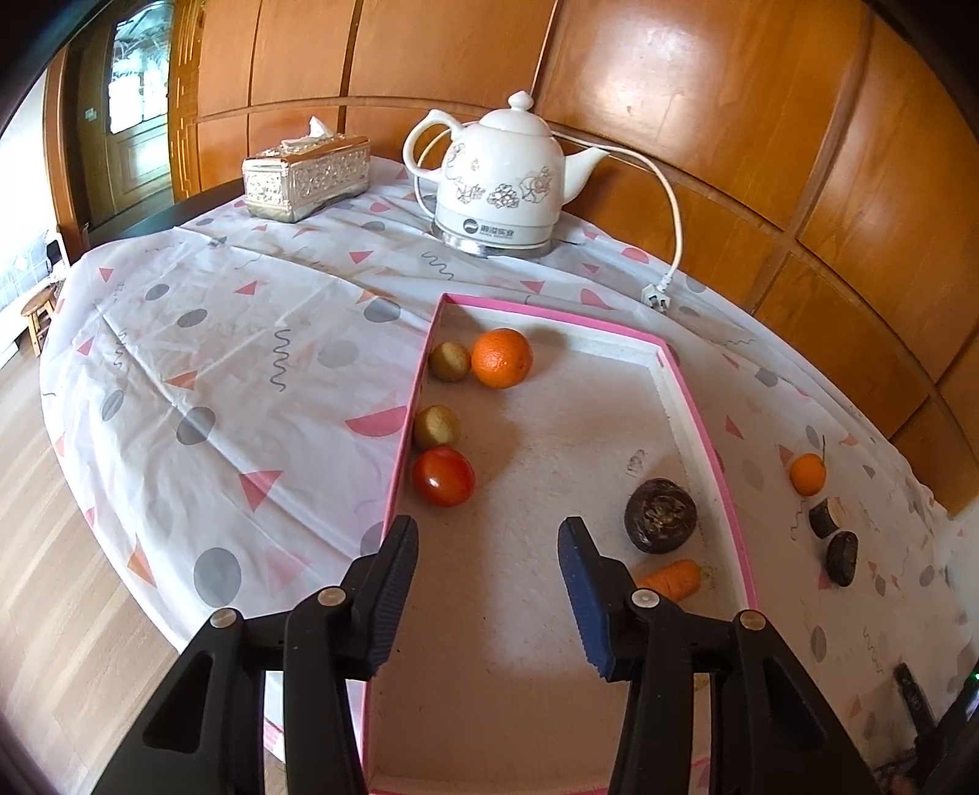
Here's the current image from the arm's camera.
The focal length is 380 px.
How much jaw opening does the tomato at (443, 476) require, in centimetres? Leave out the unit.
2.8
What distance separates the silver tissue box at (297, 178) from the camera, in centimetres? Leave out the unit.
35.6
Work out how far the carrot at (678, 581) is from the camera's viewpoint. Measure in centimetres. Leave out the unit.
15.8
